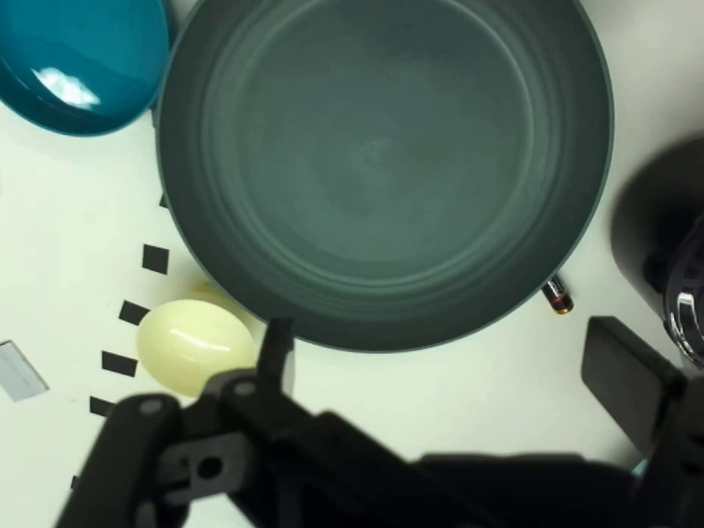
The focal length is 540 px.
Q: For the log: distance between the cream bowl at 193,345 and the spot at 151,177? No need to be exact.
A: My estimate is 12 centimeters.
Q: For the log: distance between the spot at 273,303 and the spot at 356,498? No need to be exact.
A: My estimate is 28 centimeters.
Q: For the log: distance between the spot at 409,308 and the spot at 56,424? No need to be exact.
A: My estimate is 32 centimeters.
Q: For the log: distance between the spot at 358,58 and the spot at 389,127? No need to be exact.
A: My estimate is 4 centimeters.
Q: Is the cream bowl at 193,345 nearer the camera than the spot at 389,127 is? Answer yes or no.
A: No
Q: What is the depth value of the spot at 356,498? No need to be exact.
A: 8 centimeters.
